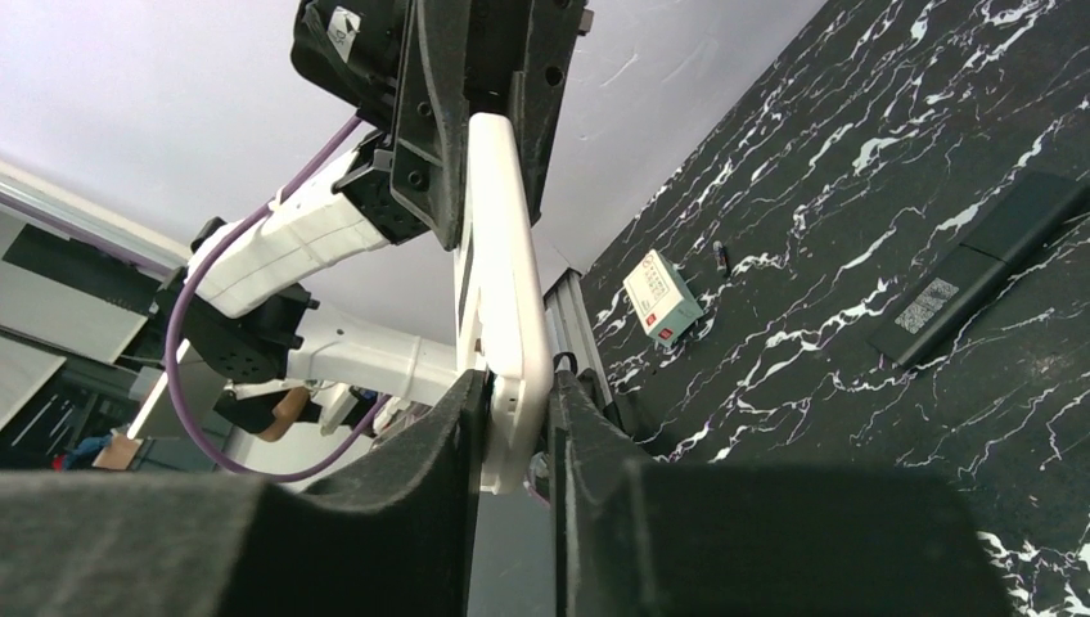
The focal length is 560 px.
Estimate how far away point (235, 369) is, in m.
0.486
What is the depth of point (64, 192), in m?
0.712
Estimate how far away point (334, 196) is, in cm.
37.0
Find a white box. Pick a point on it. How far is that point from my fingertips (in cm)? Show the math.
Where the fingertips would meet: at (516, 380), depth ≈ 14.9 cm
White box: at (663, 302), depth ≈ 59.5 cm
Ahead = object depth - fingertip depth = 59.5 - 14.9 = 44.6 cm
Right of the fingertips ≈ 13.4 cm
Down from the fingertips ≈ -3.0 cm
Straight-line distance = sqrt(ahead^2 + right^2 + down^2) = sqrt(44.6^2 + 13.4^2 + (-3.0)^2) = 46.7 cm
